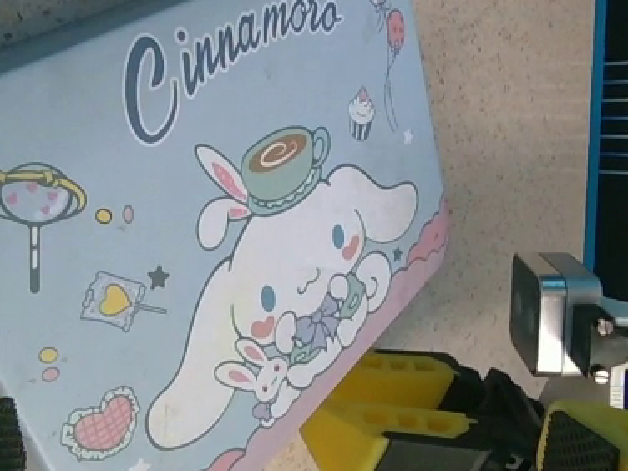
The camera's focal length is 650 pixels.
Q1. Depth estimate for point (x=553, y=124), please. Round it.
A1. Approximately 56 centimeters.

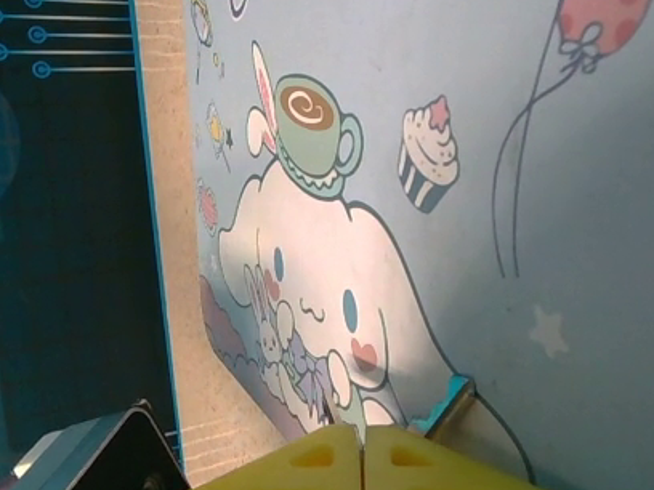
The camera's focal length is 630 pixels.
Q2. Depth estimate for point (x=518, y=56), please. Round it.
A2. Approximately 7 centimeters.

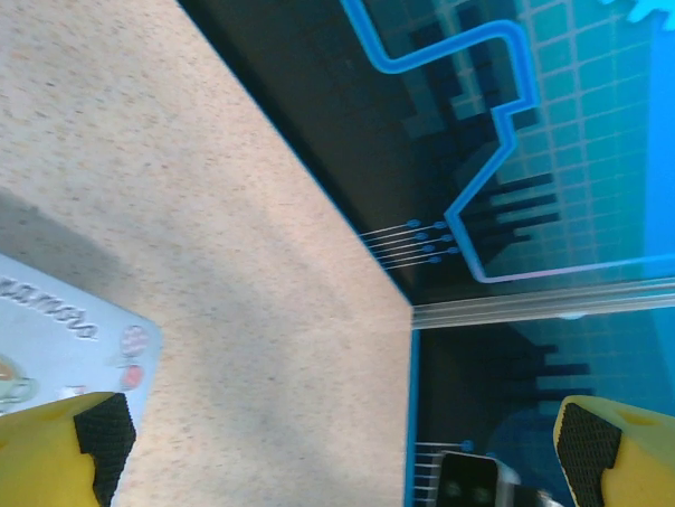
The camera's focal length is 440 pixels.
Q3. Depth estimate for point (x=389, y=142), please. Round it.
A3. Approximately 58 centimeters.

